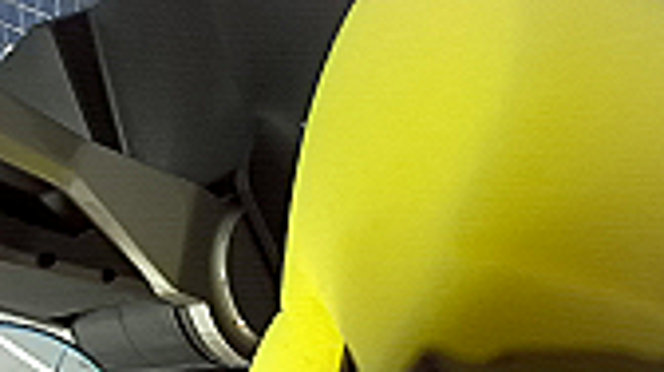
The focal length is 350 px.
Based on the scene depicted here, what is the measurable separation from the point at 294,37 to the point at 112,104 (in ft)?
0.808

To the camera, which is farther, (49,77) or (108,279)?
(49,77)

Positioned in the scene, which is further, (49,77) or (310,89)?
(49,77)

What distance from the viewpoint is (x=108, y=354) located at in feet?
0.855

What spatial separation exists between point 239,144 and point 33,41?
0.257 meters

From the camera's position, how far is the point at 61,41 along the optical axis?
1.173 feet

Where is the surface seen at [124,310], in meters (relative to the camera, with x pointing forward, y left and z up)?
(0.241, 0.139, -0.085)

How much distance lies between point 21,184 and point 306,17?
0.659 feet

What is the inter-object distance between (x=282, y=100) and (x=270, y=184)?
0.066 m

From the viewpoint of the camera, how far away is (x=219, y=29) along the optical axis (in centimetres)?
27.7

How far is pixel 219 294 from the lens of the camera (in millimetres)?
218

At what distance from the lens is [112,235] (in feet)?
0.633

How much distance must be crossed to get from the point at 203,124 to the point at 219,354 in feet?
0.692

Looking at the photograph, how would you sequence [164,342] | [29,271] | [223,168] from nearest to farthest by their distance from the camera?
1. [29,271]
2. [164,342]
3. [223,168]

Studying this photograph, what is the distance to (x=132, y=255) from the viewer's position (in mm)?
196

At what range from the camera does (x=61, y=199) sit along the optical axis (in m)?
0.190

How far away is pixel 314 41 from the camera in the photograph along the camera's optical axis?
0.247 metres

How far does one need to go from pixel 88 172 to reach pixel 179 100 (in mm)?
173

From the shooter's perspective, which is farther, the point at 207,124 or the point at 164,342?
the point at 207,124

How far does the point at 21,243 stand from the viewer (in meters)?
0.171

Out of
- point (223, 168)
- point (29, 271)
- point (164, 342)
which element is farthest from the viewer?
point (223, 168)

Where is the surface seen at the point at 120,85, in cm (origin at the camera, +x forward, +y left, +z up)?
(37.3, 22.0, 11.3)

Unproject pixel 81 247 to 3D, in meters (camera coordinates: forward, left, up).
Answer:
(0.186, 0.131, -0.032)
